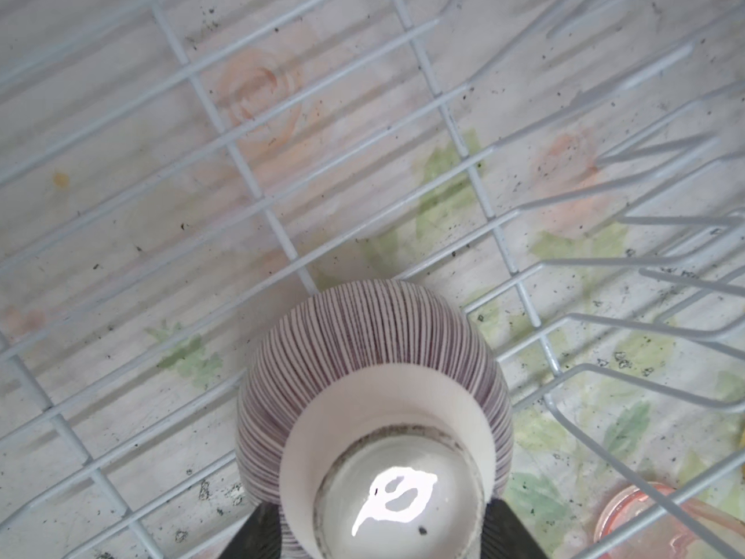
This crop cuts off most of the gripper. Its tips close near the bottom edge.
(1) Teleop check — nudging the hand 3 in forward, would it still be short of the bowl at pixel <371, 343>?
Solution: no
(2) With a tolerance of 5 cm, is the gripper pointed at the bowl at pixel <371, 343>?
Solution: yes
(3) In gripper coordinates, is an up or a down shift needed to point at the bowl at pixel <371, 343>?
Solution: up
